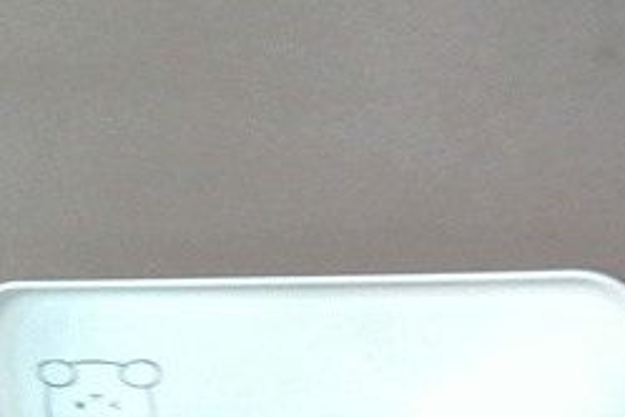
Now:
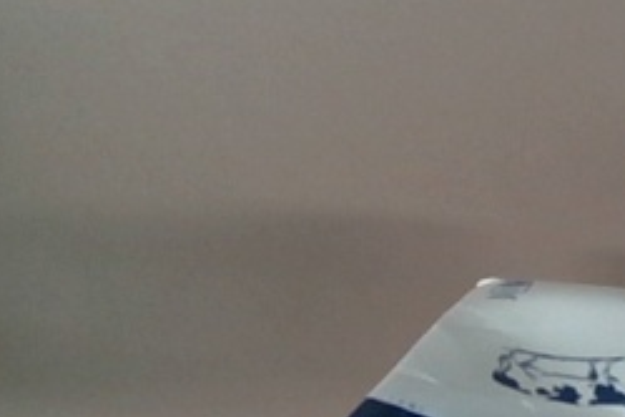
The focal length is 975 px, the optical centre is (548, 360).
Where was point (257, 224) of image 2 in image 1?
out of view
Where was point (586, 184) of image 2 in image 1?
out of view
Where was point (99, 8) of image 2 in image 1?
out of view
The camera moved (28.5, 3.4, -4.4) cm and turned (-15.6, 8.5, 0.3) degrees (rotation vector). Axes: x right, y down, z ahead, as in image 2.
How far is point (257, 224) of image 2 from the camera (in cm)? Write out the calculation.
In image 1: out of view, so can't triangulate
Depth ≈ 43.0 cm
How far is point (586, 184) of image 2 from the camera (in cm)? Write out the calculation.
In image 1: out of view, so can't triangulate
Depth ≈ 41.3 cm
